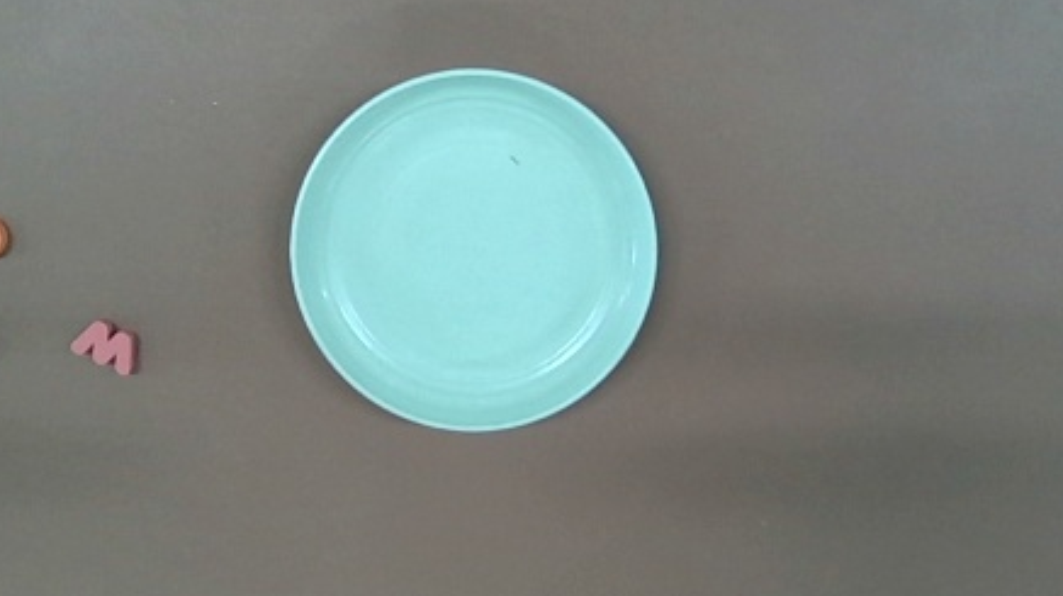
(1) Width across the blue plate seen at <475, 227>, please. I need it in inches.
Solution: about 7.8 inches
